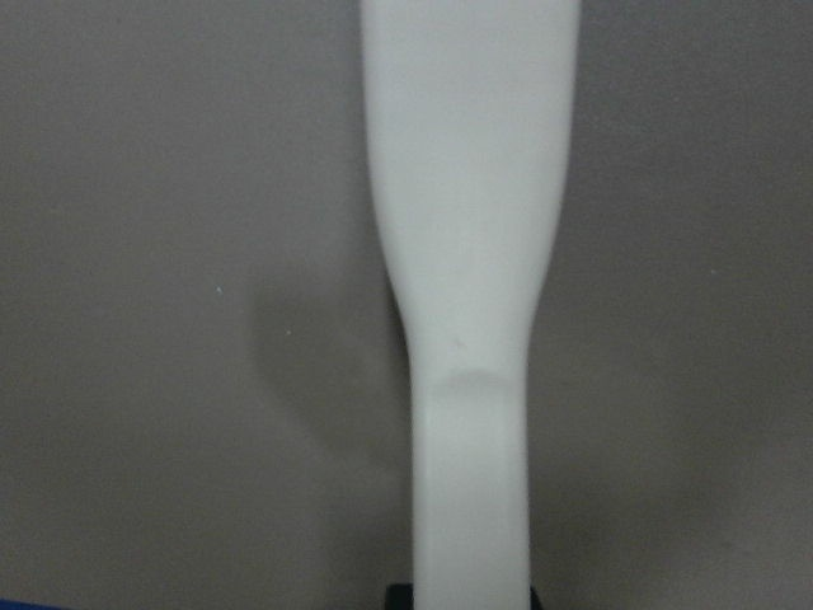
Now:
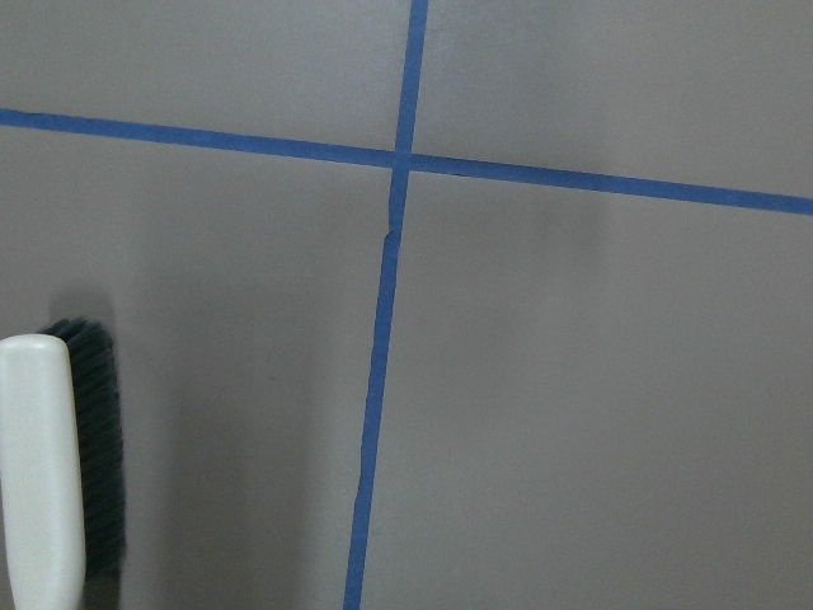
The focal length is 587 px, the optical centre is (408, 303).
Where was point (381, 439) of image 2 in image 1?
out of view
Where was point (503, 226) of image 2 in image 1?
out of view
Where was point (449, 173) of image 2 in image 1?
out of view
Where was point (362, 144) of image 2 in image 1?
out of view
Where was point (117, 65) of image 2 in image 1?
out of view
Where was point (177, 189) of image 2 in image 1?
out of view
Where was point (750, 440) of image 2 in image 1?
out of view
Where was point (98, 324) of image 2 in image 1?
out of view
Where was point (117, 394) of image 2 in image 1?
out of view
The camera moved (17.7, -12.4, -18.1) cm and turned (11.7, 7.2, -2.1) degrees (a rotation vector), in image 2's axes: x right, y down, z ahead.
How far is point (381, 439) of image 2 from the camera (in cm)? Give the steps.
In image 1: out of view, so can't triangulate
Depth ≈ 35.4 cm
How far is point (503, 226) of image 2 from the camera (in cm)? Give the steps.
In image 1: out of view, so can't triangulate
Depth ≈ 35.2 cm
